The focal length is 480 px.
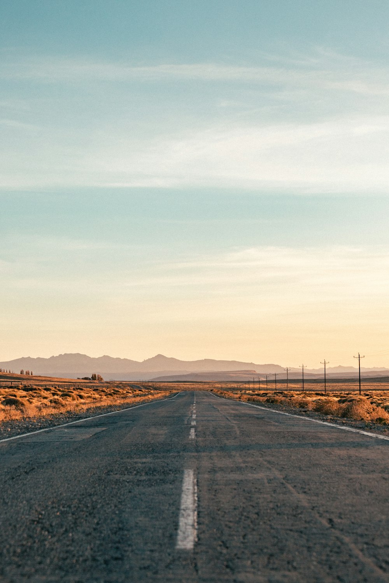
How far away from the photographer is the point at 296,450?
9898 mm

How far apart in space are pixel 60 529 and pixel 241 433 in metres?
8.93

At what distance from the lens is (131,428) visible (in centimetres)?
1535

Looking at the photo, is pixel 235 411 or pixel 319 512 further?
pixel 235 411

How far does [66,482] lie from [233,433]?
7027 mm

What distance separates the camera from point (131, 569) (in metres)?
3.86

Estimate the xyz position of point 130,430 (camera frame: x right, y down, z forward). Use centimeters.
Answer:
(-192, 421, 1466)

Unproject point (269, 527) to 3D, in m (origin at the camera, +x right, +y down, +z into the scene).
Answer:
(0.75, 2.38, 4.88)

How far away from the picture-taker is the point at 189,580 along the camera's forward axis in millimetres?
3629

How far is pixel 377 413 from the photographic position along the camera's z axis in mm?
20422

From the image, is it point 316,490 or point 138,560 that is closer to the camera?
point 138,560

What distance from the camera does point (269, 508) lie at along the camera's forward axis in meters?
5.55

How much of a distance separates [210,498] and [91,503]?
4.84 feet

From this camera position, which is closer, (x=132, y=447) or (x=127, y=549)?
(x=127, y=549)

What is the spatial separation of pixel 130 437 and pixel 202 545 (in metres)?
8.59

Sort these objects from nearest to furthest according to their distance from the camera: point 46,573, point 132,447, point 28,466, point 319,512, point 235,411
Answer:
point 46,573 → point 319,512 → point 28,466 → point 132,447 → point 235,411

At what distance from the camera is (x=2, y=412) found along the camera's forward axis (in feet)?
77.4

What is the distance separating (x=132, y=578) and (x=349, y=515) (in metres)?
2.65

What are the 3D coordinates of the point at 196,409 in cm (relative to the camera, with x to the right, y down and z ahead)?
(12, 667, 2734)

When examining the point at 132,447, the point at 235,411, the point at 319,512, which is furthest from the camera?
the point at 235,411

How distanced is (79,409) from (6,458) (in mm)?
20501

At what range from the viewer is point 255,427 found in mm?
15039

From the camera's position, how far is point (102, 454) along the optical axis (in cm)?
979
